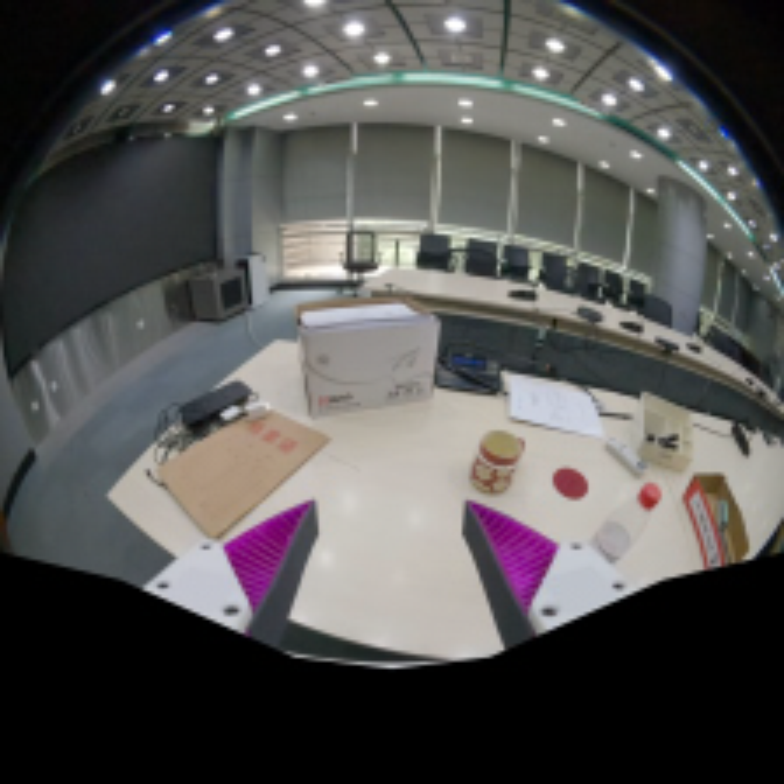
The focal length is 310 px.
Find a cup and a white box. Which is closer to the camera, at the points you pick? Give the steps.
Cup: at (498, 456), depth ~ 50.0 cm
White box: at (365, 358), depth ~ 67.8 cm
Depths: 50.0 < 67.8
Closer to the camera: cup
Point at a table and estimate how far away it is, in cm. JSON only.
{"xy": [369, 491], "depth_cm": 53.9}
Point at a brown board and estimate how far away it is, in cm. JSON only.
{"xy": [239, 467], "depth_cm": 55.2}
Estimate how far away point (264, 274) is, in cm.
407.2
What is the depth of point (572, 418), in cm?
74.4
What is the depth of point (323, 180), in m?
4.20
